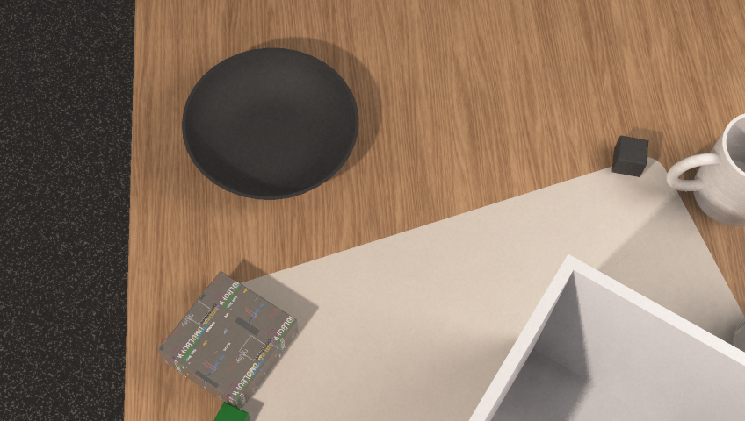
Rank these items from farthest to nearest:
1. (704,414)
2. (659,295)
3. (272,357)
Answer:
1. (659,295)
2. (272,357)
3. (704,414)

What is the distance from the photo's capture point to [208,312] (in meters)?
0.852

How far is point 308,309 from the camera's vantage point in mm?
888

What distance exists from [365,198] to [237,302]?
0.508 feet

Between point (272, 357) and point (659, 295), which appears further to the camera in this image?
point (659, 295)

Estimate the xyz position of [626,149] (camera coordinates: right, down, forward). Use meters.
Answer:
(0.224, -0.054, 0.936)

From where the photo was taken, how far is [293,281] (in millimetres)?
899

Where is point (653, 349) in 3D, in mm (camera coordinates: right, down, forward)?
(199, 99, 755)

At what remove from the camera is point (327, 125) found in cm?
95.7

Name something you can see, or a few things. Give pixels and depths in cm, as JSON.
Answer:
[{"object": "cube", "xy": [630, 156], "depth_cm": 93.3}, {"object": "mug", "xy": [718, 176], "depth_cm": 89.4}]

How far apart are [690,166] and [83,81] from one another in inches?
54.10

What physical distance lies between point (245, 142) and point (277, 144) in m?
0.028

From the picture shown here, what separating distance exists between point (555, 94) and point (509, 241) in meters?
0.160

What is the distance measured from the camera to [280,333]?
0.846 metres

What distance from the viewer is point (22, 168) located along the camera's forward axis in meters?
1.896

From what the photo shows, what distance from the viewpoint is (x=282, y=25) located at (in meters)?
1.014

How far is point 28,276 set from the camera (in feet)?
5.926
